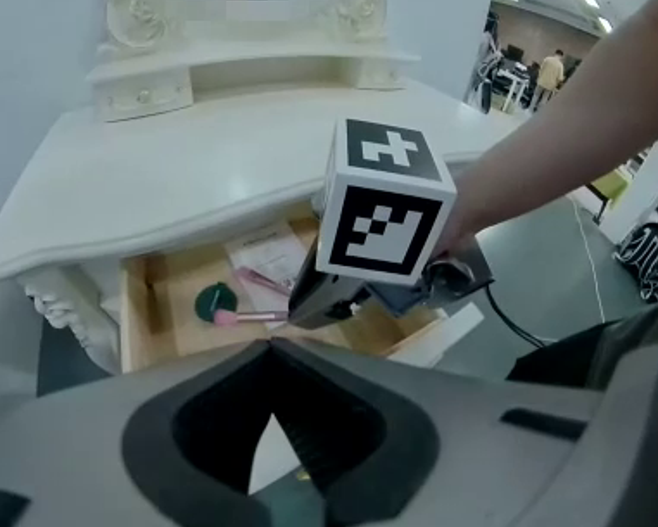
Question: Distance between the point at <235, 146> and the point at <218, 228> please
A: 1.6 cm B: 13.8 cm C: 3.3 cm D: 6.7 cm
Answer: B

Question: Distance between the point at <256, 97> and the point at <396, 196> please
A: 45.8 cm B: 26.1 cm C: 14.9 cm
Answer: A

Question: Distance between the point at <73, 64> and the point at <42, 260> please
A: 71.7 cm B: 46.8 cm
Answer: B

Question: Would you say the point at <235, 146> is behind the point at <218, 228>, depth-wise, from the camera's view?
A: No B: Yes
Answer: B

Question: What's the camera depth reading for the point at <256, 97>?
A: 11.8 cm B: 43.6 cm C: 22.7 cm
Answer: B

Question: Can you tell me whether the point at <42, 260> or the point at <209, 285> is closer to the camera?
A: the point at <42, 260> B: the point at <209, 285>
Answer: A

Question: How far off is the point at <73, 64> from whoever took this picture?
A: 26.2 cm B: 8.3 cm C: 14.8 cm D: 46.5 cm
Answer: A

